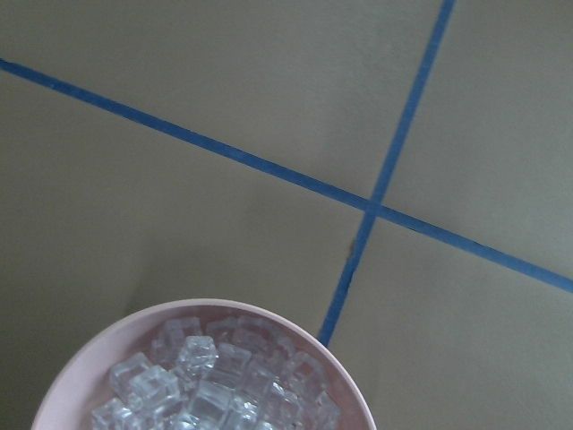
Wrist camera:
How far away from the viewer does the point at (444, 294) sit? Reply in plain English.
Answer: Maybe 33.8 cm.
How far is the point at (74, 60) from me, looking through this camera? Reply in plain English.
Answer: It's roughly 35.7 cm from the lens.
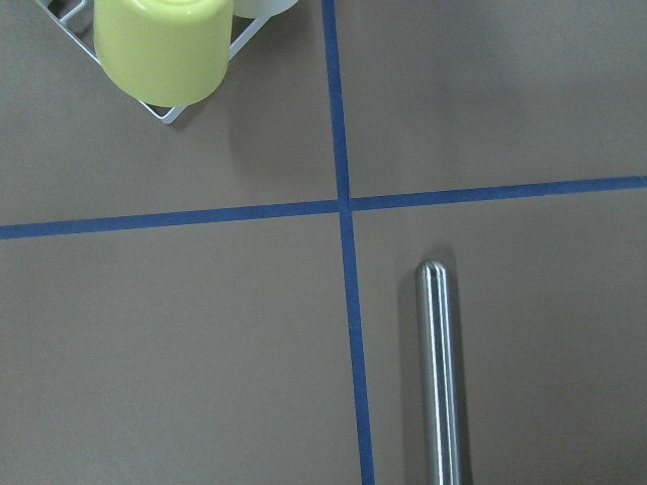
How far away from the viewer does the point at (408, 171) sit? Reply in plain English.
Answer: Maybe 36.2 cm.
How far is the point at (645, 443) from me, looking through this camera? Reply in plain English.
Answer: It's roughly 36.4 cm from the lens.
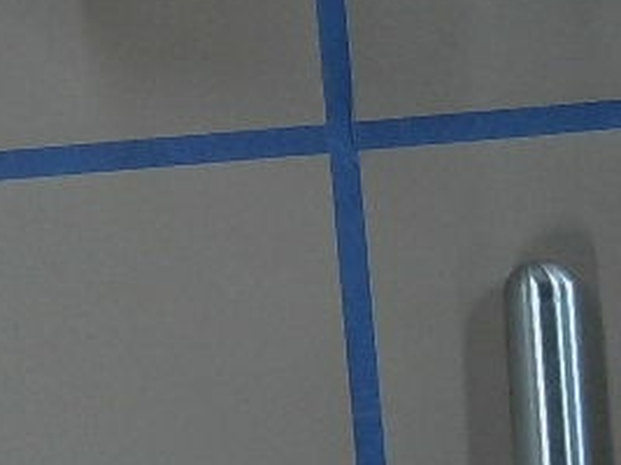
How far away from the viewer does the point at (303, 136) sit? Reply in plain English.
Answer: Maybe 36.2 cm.
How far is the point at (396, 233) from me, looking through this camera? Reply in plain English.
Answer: It's roughly 36.3 cm from the lens.
